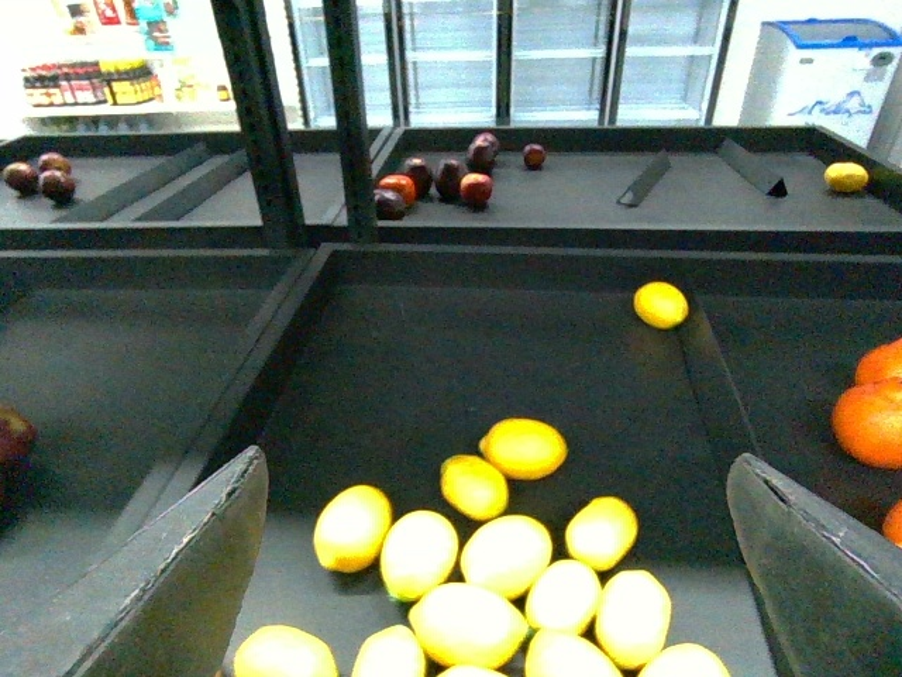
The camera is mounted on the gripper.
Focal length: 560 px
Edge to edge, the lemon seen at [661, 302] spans 8.4 cm.
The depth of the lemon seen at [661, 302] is 83.5 cm.
